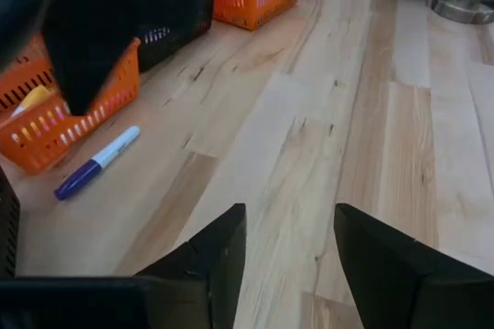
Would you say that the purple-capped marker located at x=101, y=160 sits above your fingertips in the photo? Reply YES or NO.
YES.
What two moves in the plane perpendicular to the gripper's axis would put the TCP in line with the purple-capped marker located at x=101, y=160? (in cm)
Left 14.5 cm, then down 2.1 cm.
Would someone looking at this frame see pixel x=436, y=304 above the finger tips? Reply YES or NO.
NO.
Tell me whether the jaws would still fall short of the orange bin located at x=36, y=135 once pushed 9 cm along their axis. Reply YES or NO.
YES.
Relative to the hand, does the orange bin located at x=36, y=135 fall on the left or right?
Left.
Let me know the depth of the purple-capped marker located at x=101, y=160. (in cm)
Roughly 24.0 cm.
